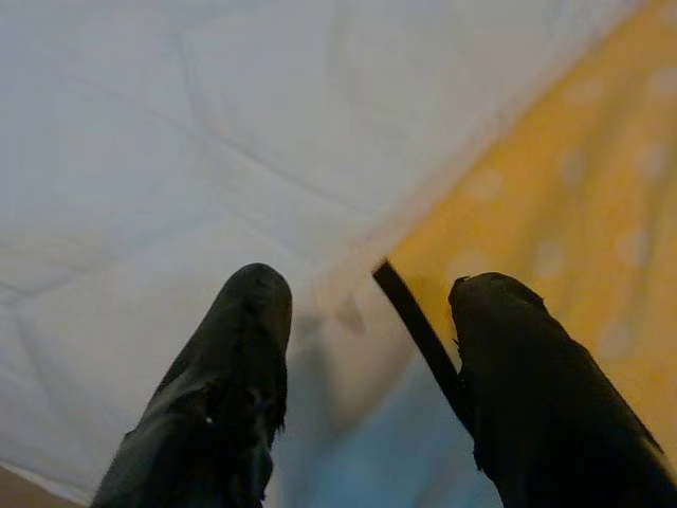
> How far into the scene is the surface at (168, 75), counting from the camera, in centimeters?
16.3 centimetres
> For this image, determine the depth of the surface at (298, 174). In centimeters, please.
14.7 centimetres
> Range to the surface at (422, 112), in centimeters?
15.0 centimetres
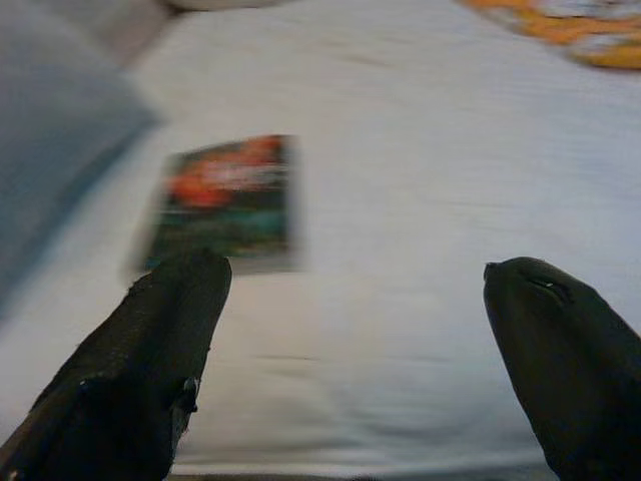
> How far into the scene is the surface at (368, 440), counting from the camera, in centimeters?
27.2 centimetres
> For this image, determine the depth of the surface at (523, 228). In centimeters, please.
35.5 centimetres
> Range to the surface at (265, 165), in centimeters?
44.7 centimetres
